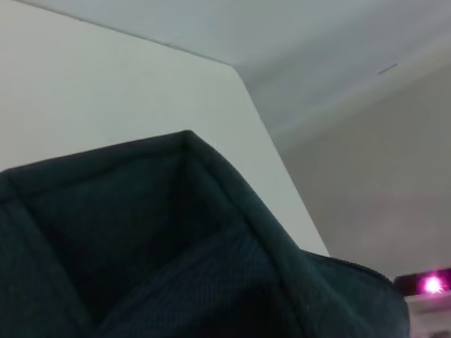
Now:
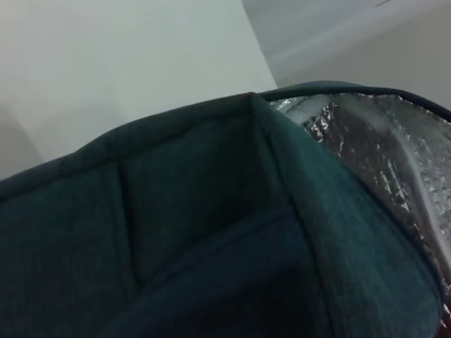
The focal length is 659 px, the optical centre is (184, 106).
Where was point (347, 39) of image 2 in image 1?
[356, 103]
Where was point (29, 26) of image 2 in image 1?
[56, 141]
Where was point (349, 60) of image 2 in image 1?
[360, 122]
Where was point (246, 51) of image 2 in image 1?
[252, 130]
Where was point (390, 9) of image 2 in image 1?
[393, 74]
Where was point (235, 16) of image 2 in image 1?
[241, 99]
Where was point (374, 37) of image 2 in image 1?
[382, 99]
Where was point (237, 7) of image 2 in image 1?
[243, 89]
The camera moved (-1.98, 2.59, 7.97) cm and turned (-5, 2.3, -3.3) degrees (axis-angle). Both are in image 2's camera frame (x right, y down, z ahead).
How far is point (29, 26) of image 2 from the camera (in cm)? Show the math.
Same point in image 1: (56, 141)
Lens distortion: small
Corrected for the turn = (56, 141) rotated by (5, -2.3, 3.3) degrees = (28, 75)
Disparity in y = 75 - 26 = 49 px
Pixels from centre = 75 - 106 = -31 px
Depth = (focal length * move down - pixels from centre * move ahead) / disparity = (659 * 2.59 - (-31) * 7.97) / 49 = (1706.81 - (-247.07)) / 49 = 1953.88 / 49 = 39.9 cm
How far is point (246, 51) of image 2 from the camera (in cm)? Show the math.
Same point in image 1: (252, 130)
Lens distortion: small
Corrected for the turn = (252, 130) rotated by (5, -2.3, 3.3) degrees = (226, 76)
Disparity in y = 76 - 51 = 25 px
Pixels from centre = 76 - 106 = -30 px
Depth = (focal length * move down - pixels from centre * move ahead) / disparity = (659 * 2.59 - (-30) * 7.97) / 25 = (1706.81 - (-239.1)) / 25 = 1945.91 / 25 = 77.8 cm
